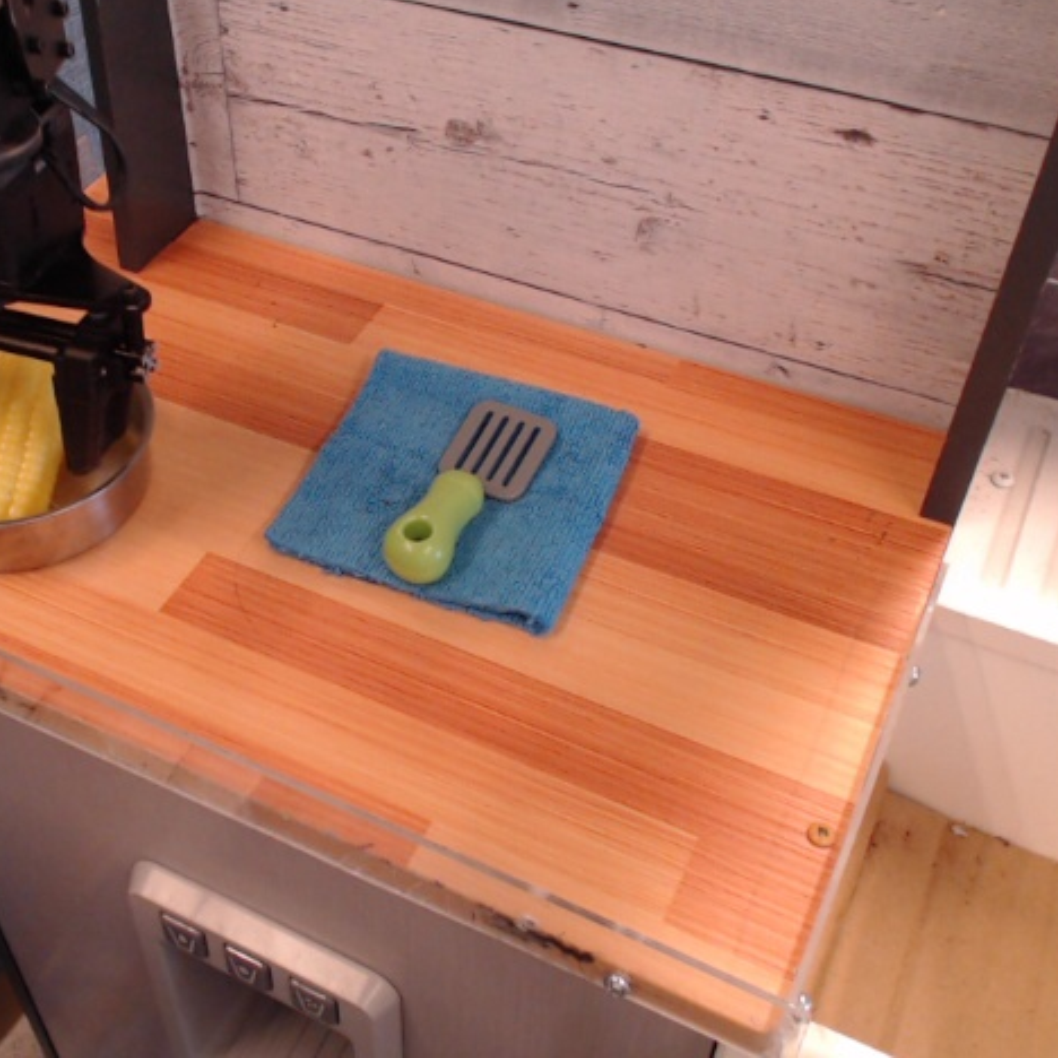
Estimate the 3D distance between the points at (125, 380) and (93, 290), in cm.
4.2
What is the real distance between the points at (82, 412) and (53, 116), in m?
0.089
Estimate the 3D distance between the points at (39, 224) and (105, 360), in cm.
4.5
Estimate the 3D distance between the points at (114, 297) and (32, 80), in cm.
6.5
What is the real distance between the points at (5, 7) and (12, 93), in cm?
3.0
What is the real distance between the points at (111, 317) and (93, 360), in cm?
1.6
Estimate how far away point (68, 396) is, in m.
0.427
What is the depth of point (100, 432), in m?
0.436
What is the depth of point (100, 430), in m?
0.435
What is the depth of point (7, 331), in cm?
43.1
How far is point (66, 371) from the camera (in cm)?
42.1
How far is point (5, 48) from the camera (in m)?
0.379
